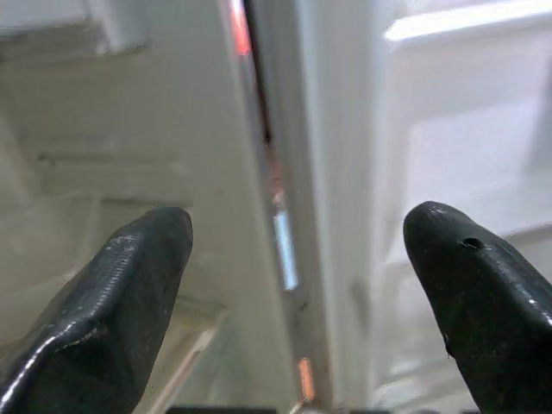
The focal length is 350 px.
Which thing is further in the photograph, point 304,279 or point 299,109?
point 304,279

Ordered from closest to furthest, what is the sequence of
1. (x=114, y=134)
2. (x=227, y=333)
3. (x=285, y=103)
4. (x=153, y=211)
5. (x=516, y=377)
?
(x=516, y=377) → (x=153, y=211) → (x=285, y=103) → (x=114, y=134) → (x=227, y=333)

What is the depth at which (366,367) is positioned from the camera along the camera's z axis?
0.47m

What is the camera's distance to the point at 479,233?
2.98 inches

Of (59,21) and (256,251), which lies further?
(256,251)

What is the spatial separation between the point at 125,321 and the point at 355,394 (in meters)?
0.51

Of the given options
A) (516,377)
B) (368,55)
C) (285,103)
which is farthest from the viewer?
(285,103)

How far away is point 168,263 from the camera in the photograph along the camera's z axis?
82mm

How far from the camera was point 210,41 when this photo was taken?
1.054ft

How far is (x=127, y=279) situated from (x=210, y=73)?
1.030ft

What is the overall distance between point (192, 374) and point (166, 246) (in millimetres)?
467

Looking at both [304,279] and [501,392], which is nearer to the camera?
[501,392]

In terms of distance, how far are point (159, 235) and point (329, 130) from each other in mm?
231

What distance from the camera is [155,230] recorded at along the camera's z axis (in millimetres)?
80

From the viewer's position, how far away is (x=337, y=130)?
29.2 cm

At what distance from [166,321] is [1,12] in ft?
0.94

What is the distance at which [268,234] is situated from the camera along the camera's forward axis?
44.3 cm

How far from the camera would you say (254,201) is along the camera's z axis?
0.42 meters

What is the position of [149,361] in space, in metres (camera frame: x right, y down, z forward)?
(-0.028, 0.033, 0.075)

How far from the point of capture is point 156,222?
3.28 inches

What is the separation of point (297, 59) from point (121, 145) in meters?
0.27

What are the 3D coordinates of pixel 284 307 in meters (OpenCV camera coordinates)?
(0.009, 0.145, 0.514)

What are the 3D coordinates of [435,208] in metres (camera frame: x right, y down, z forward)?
(0.041, 0.000, 0.091)
